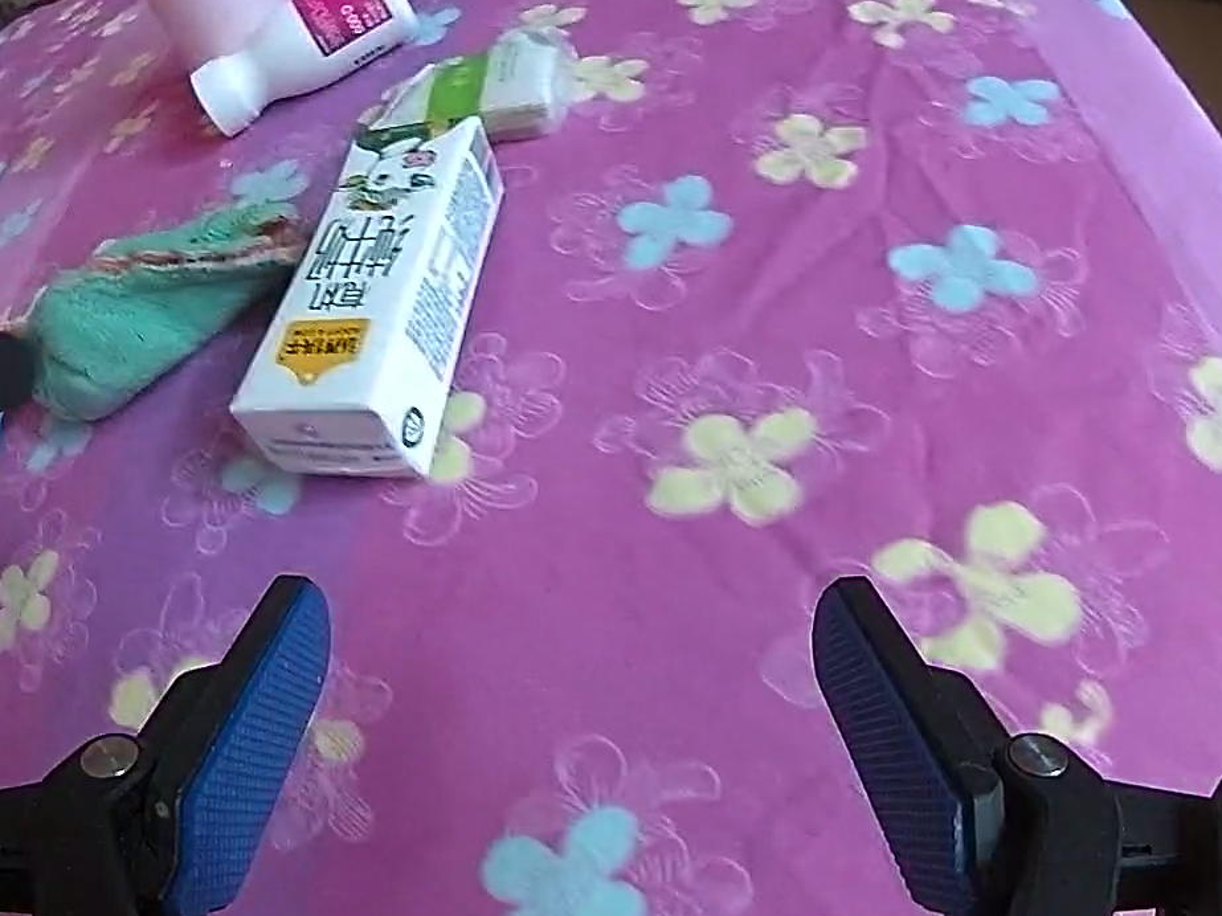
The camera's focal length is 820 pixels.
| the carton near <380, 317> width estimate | 5.3 centimetres |
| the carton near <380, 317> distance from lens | 21.4 centimetres |
